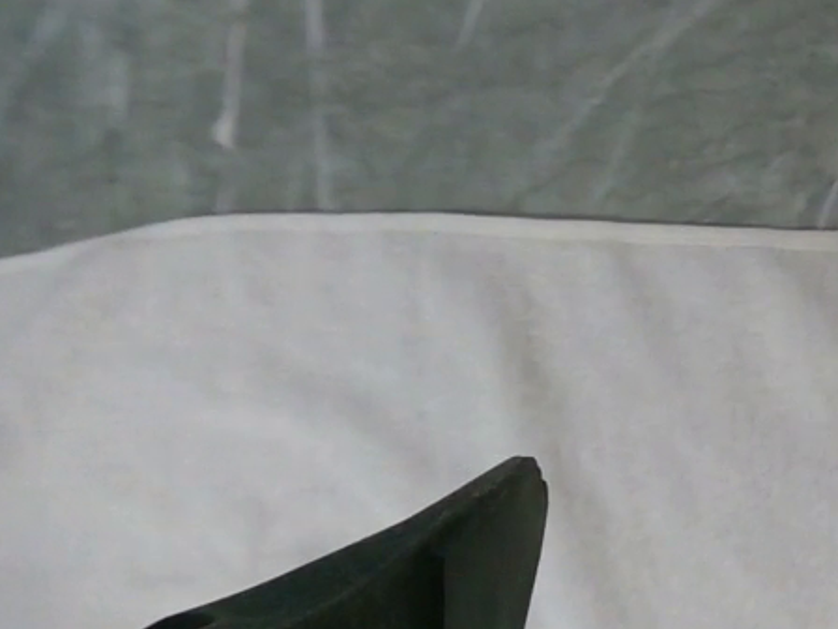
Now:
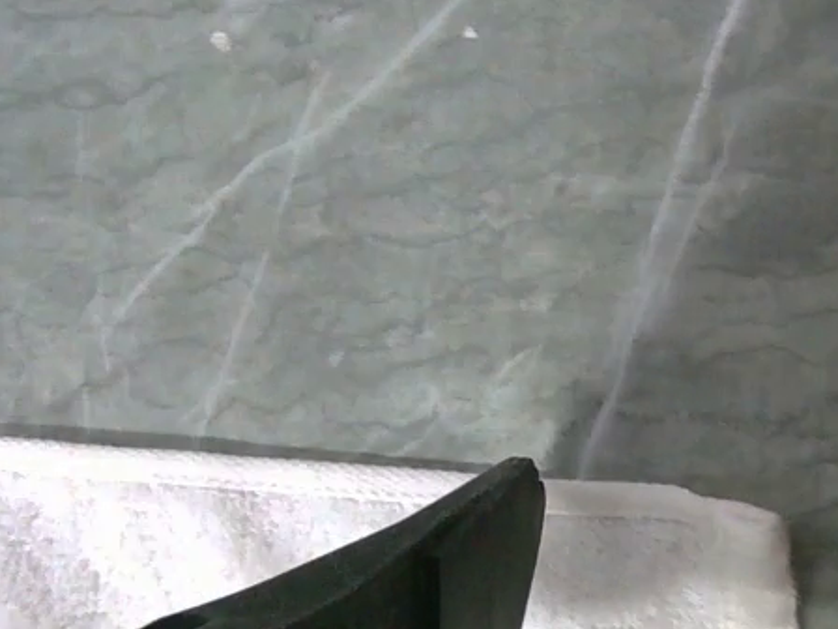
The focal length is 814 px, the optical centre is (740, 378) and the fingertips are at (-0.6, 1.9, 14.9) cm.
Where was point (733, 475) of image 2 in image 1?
out of view
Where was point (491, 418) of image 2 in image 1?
[765, 194]
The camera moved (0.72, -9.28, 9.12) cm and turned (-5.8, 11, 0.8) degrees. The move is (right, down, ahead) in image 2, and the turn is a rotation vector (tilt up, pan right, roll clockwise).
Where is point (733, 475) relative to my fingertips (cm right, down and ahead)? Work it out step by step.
Same point in image 1: out of view, so can't triangulate
Depth by eye ≈ 15.8 cm
Right of the camera = (x − centre x) × depth / focal length = (733 − 740) × 15.8 / 814 = -0.1 cm
Down from the camera = (y − centre y) × depth / focal length = (475 − 378) × 15.8 / 814 = 1.9 cm
From the fingertips = (right, down, depth) − fingertips = (-0.1, 1.9, 15.8) − (-0.6, 1.9, 14.9) = (0.5, 0.0, 0.9) cm
Between the fingers? maybe
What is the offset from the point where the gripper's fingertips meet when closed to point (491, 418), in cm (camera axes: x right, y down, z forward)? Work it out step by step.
Same point in image 1: (765, 194)
Lens distortion: small
Without the rotation = (765, 194) rotated by (5.8, -11, -0.8) degrees = (603, 103)
Disparity in y = 103 − 418 = -315 px
Pixels from centre = 103 − 378 = -275 px
Depth = (focal length × move down − pixels from centre × move ahead) / disparity = (814 × (-9.28) − (-275) × 9.12) / (-315) = (-7553.92 − (-2508)) / (-315) = -5045.92 / (-315) = 16.0 cm
Right of the camera = (x − centre x) × depth / focal length = (491 − 740) × 16.0 / 814 = -4.9 cm
Down from the camera = (y − centre y) × depth / focal length = (418 − 378) × 16.0 / 814 = 0.8 cm
From the fingertips = (right, down, depth) − fingertips = (-4.9, 0.8, 16.0) − (-0.6, 1.9, 14.9) = (-4.3, -1.1, 1.1) cm
Between the fingers? no
